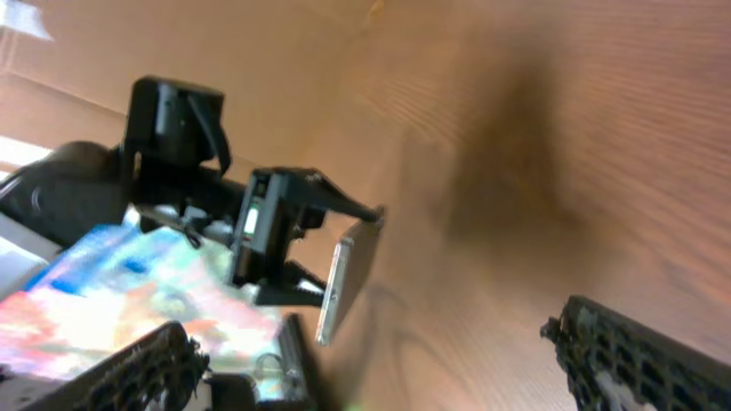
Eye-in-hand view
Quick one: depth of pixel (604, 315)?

Looks like 7.8 centimeters.

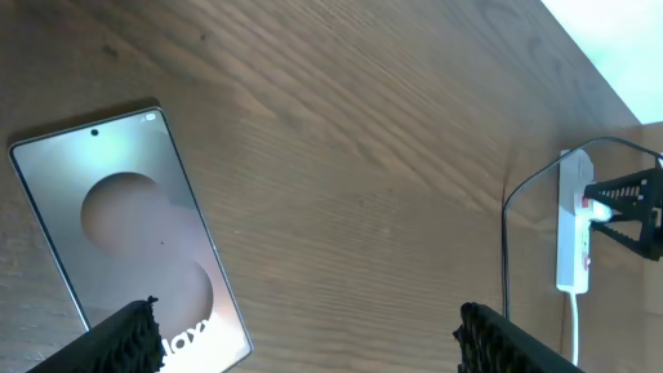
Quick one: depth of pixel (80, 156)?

Looks like 20.7 centimeters.

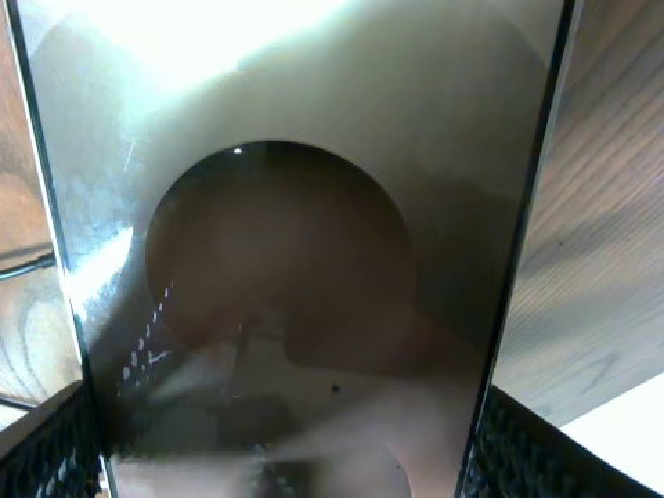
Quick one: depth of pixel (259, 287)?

Looks like 8.0 centimeters.

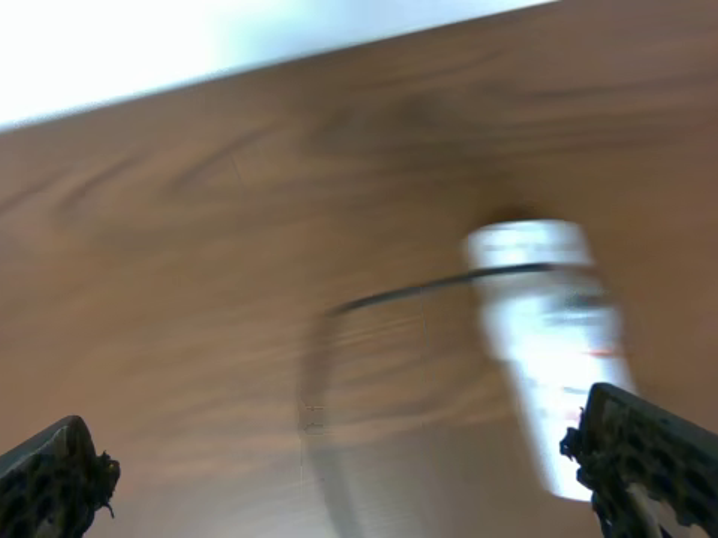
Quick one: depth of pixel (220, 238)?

Looks like 41.7 centimeters.

